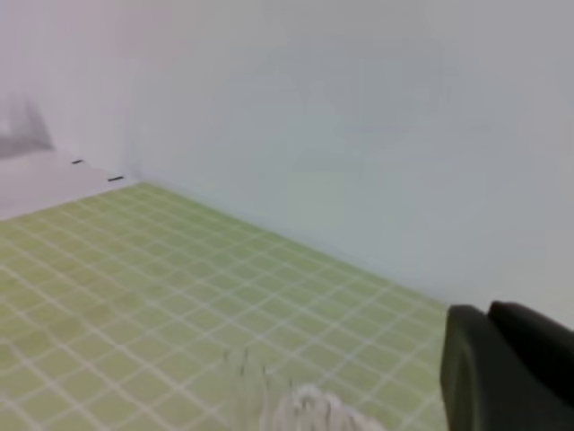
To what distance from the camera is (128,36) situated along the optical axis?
94.3 centimetres

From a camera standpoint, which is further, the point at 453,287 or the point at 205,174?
the point at 205,174

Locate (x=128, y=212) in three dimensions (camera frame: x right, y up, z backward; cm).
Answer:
(-24.7, 3.2, -91.1)

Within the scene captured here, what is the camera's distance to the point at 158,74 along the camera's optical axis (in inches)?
36.43

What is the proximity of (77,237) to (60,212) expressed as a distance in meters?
0.104

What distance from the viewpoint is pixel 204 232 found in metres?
0.856

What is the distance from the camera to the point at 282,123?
2.585 feet

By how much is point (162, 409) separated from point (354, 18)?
490 mm

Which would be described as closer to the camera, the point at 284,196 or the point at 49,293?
the point at 49,293

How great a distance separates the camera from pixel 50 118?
1.198m

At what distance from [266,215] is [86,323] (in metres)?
0.346

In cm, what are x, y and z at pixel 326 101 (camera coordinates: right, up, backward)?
(6.5, 17.3, -72.7)

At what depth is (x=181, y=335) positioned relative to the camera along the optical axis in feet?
1.980

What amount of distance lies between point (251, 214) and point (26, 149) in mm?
619

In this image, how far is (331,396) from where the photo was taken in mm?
517

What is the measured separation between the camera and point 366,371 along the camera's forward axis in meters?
0.566

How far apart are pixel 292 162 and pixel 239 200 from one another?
13.9cm

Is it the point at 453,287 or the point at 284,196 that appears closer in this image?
the point at 453,287

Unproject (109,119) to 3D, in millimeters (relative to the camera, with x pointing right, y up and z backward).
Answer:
(-324, 216, -1062)

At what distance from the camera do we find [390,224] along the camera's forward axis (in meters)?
0.725

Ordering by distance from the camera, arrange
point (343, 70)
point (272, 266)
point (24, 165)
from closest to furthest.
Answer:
point (343, 70) < point (272, 266) < point (24, 165)

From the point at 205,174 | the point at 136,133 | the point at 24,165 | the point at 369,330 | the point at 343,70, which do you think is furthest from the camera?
the point at 24,165

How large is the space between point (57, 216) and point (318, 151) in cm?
43.3
